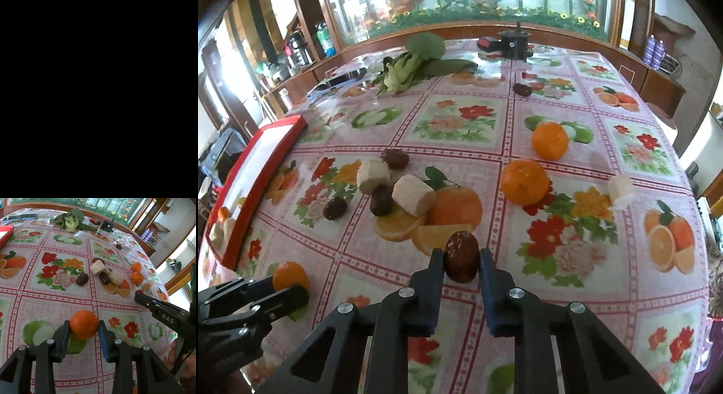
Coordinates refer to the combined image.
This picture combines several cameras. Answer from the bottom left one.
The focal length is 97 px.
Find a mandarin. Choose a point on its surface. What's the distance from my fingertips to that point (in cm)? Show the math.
Where the fingertips would meet: at (83, 322), depth ≈ 13.1 cm
Mandarin: at (84, 324), depth ≈ 10.1 cm
Ahead = object depth - fingertip depth = 10.1 - 13.1 = -3.0 cm
Right of the fingertips ≈ 0.1 cm
Down from the fingertips ≈ -0.6 cm
Straight-line distance = √(ahead² + right² + down²) = √((-3.0)² + 0.1² + (-0.6)²) = 3.1 cm
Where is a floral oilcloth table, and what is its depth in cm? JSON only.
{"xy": [56, 303], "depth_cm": 13.8}
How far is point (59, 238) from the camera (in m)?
0.223
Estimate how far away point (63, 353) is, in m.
0.069
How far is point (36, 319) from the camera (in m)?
0.116
